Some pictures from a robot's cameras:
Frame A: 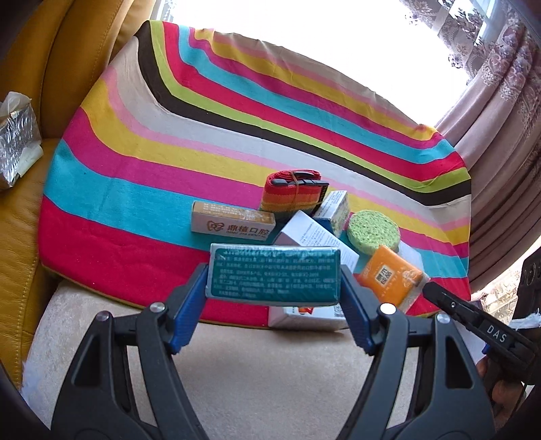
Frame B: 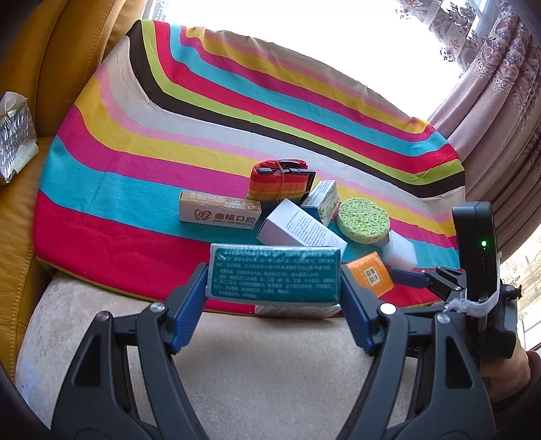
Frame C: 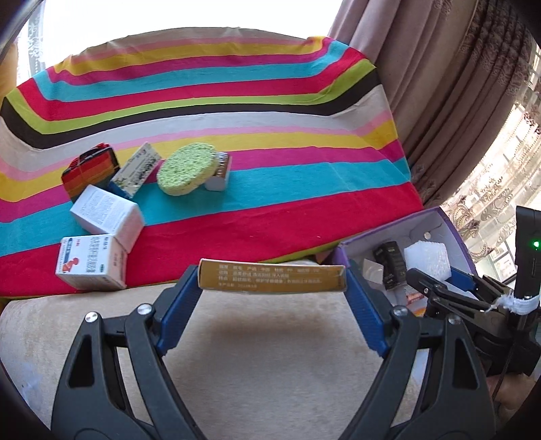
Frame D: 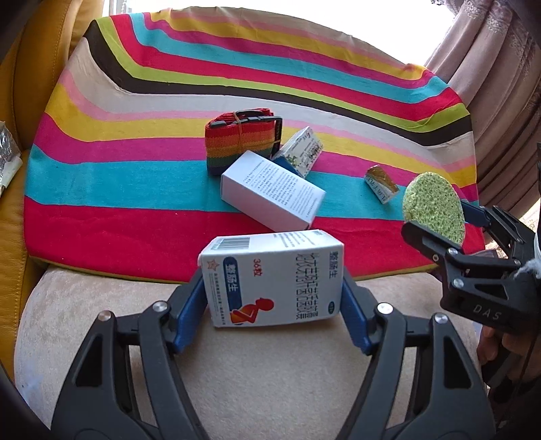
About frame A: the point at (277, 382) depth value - 107 mm.
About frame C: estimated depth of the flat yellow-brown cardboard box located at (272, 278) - 102 mm.
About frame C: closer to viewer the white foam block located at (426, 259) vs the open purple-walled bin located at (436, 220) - The white foam block.
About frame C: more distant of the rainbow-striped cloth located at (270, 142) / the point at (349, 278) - The rainbow-striped cloth located at (270, 142).
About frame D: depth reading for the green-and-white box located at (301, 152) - 213 mm.
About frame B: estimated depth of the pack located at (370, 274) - 202 mm.
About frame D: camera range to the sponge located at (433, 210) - 134 mm.
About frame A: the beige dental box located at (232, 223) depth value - 192 mm.
